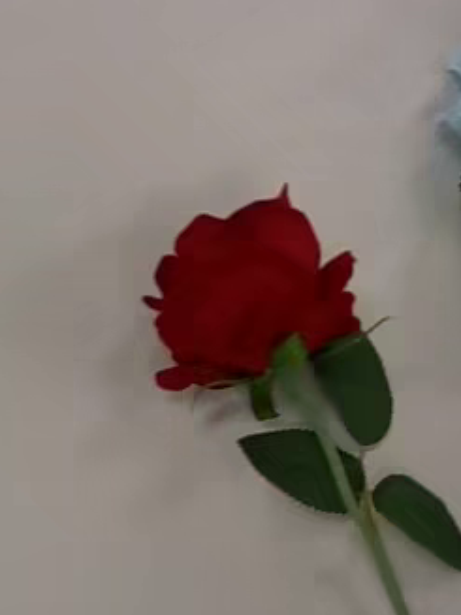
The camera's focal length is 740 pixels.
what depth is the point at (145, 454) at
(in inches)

Measured from the camera, the point at (145, 454) is 12.3 inches away.

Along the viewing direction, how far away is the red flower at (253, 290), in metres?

Seen from the camera, the red flower at (253, 290) lies at a depth of 0.282 metres.

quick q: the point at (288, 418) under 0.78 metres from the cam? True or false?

True.

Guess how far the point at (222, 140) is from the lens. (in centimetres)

In camera coordinates, the point at (222, 140) has a depth of 37.3 centimetres.

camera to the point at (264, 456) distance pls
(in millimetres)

The point at (264, 456) has a depth from the camera of 322 millimetres.

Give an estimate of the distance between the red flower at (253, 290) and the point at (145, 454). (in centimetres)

Between the red flower at (253, 290) and the point at (145, 454), the distance is 8.7 centimetres.

